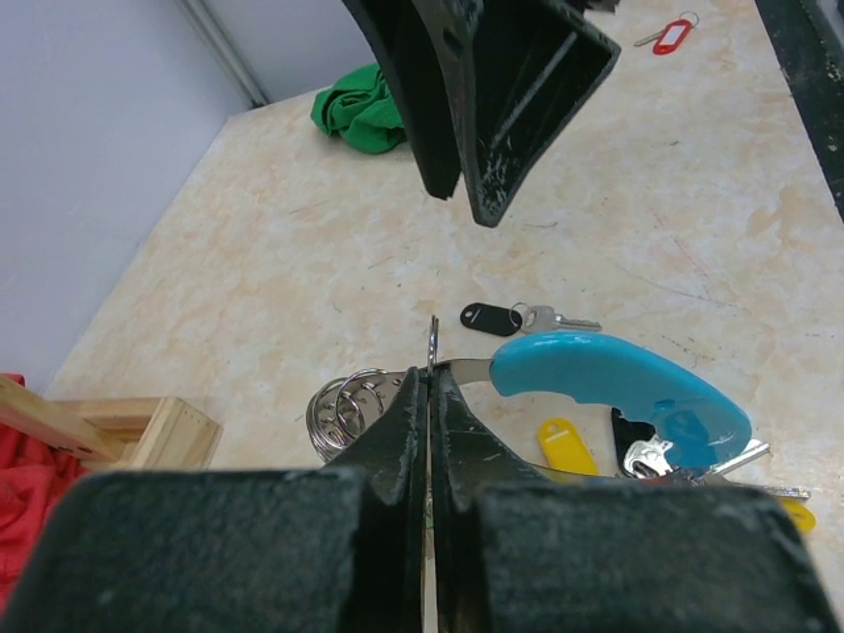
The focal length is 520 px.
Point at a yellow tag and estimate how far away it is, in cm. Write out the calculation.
Position in the image: (567, 454)
Edges: (549, 460), (582, 441)
Span in the image = sqrt((582 - 549)**2 + (460 - 441)**2) = 38 px
True span ~ 2.2 cm
Depth = focal length * true span / span in the image = 520 * 2.2 / 38 = 30.1 cm
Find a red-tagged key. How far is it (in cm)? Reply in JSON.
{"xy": [678, 29], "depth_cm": 49.7}
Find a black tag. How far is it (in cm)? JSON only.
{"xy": [503, 322], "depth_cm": 36.3}
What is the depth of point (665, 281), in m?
0.337
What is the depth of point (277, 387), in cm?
41.0
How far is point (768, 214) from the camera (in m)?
0.338
